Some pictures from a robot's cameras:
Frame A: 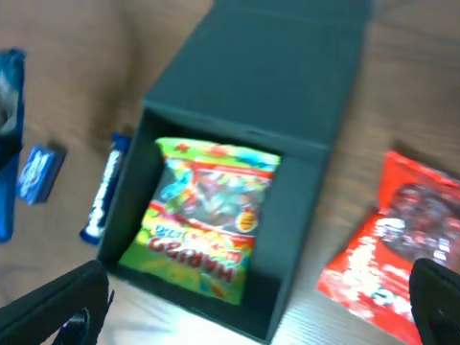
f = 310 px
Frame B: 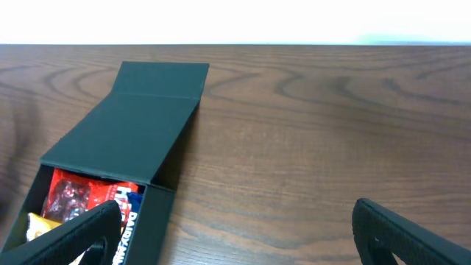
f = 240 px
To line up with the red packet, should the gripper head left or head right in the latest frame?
left

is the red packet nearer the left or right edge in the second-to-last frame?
right

